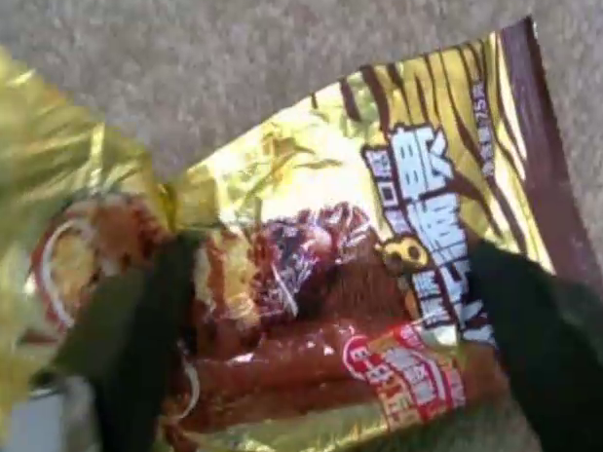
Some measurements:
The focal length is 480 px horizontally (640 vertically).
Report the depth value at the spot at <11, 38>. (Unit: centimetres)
14.8 centimetres
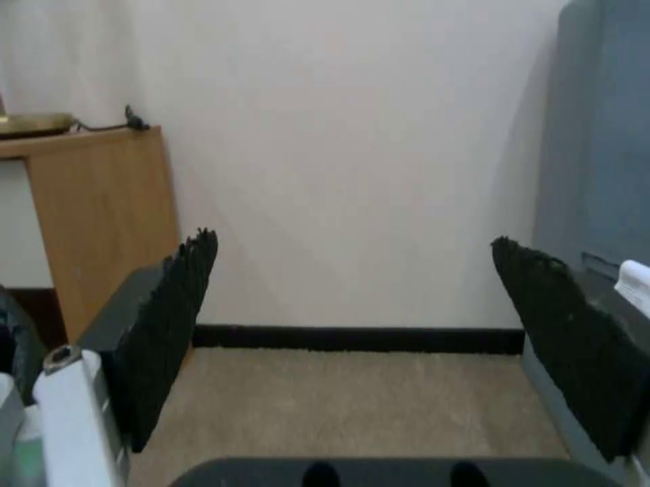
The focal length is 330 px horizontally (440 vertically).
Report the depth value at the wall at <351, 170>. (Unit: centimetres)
74.4 centimetres
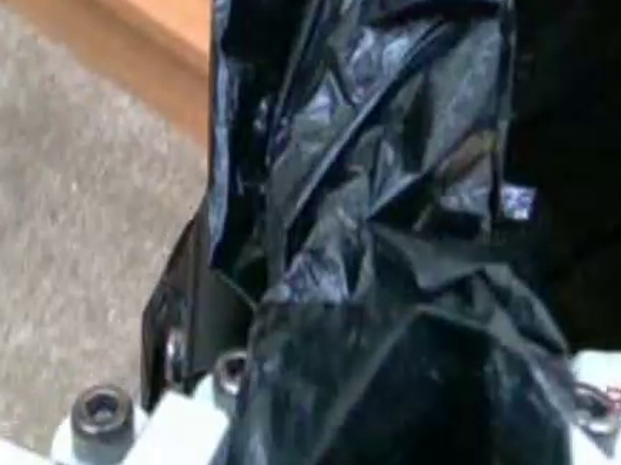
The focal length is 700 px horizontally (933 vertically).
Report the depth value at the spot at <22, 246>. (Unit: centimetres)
41.5 centimetres
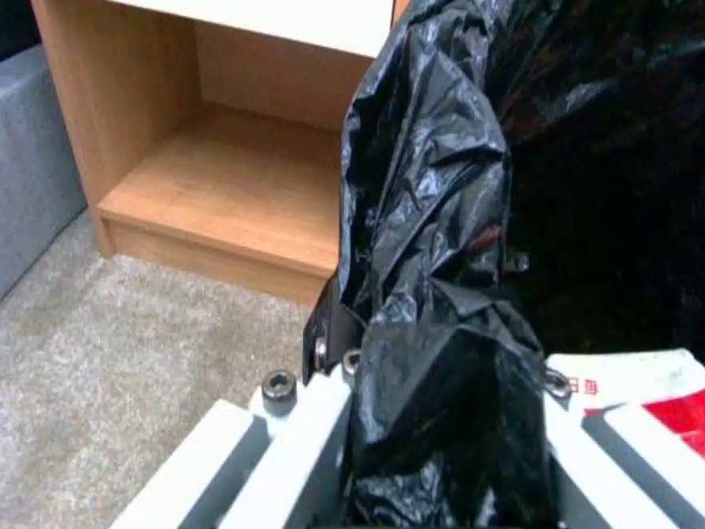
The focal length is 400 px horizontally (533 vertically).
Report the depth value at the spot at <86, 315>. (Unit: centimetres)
50.2 centimetres
